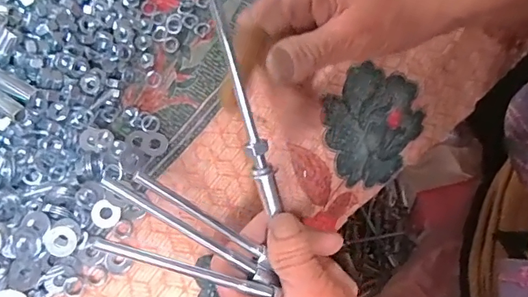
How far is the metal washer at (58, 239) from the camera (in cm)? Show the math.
Opposite edges: (42, 241), (78, 241)
Actual size: about 2.3 cm
Size in the image = 78 - 42 = 36 px
Focal length: about 440 px
Depth = focal length * actual size / size in the image = 440 * 2.3 / 36 = 28.1 cm
